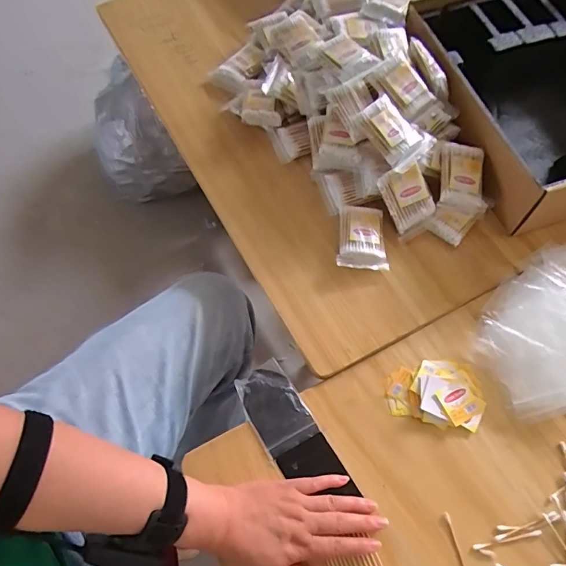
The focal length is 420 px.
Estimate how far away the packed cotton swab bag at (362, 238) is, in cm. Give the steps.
Edge pixels: (362, 206), (362, 269)
Physical size ≈ 8.0 cm
Apparent size = 269 − 206 = 63 px
Distance = focal length × physical size / apparent size = 420 × 8.0 / 63 = 53.3 cm
